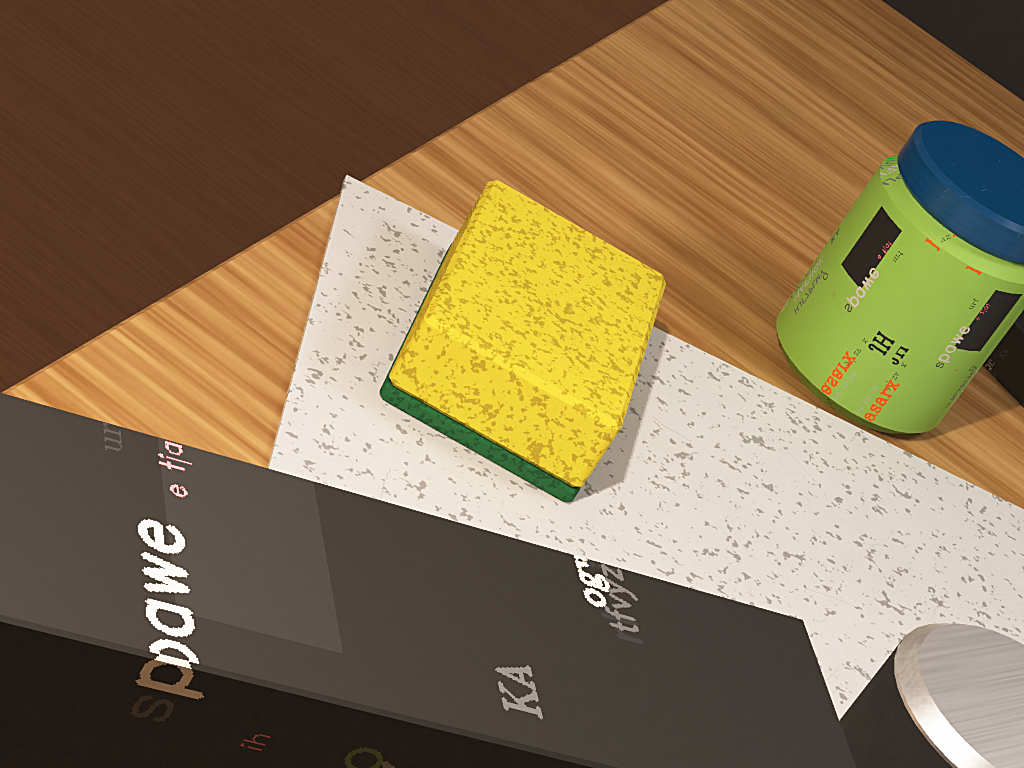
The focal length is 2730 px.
Question: Can you tell how far the sponge at <528, 342> is from the camera? No need to be exact. Say it as you would aloud.
Answer: eighty-six centimetres

Question: Give me the range from the camera to the jar at <913, 282>. No need to be exact. Say it as you would aloud.
Answer: ninety-seven centimetres

Question: How far is the point at <461, 233> from where the picture was taken? No need to be exact. Say it as you would aloud.
Answer: ninety-one centimetres

Question: What's the depth of the point at <922, 376> in this frame? No need to be exact. Say it as you would aloud.
Answer: ninety-nine centimetres

Question: The point at <1011, 307> from the jar at <913, 282>, distance? No need to be exact. Say it as you would aloud.
Answer: four centimetres

